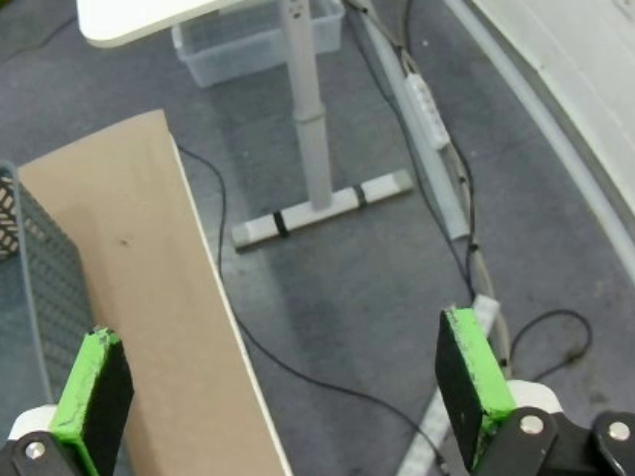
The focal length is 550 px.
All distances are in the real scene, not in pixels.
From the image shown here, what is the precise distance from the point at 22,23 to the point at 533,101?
6.490 ft

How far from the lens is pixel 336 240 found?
57.36 inches

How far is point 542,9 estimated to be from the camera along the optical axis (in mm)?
1257

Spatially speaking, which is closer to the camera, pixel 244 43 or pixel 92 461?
pixel 92 461

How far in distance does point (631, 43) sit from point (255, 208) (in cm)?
103.7

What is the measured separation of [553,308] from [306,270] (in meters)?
0.647

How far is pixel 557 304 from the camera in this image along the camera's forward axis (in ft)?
4.367

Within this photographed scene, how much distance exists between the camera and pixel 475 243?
141.6 centimetres

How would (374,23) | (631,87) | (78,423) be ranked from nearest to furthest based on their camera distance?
(78,423), (631,87), (374,23)

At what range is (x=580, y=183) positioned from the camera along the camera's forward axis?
1393 millimetres

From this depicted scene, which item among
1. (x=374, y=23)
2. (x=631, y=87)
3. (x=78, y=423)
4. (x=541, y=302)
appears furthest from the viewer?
(x=374, y=23)

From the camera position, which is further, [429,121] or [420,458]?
[429,121]

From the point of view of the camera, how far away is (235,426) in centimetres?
43.4

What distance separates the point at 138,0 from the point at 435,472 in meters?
1.120

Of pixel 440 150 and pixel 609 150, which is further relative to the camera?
pixel 440 150

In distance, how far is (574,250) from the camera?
139.2cm

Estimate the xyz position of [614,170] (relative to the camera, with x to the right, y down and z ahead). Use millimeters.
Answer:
(740, -160, 1237)

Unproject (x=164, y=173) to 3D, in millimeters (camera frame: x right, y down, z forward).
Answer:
(-159, -66, 555)

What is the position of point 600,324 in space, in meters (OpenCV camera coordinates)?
(0.730, 0.230, 1.294)

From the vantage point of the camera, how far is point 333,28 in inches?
65.28

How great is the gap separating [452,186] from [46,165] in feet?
3.794

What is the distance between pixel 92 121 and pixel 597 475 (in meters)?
1.856

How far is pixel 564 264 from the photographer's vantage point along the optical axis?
1376 mm
